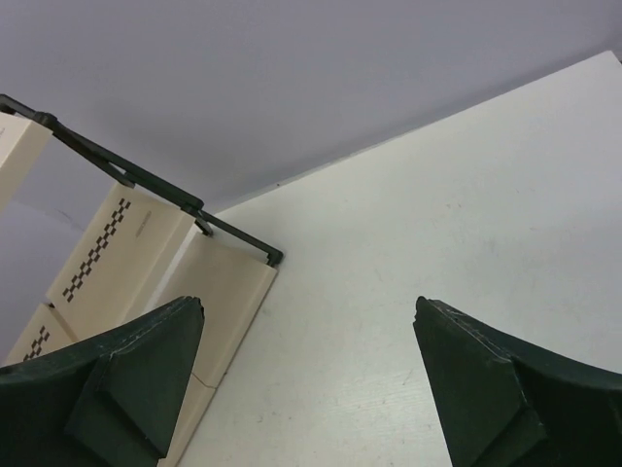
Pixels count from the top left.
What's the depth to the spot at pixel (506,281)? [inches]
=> Depth: 19.5 inches.
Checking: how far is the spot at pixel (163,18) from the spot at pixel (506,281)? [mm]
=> 577 millimeters
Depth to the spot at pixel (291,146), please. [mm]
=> The depth is 733 millimeters.
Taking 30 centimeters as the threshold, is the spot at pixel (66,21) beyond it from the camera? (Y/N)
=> Y
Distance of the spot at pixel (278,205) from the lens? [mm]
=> Estimated at 778 millimeters.
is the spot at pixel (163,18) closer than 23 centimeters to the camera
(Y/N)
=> N
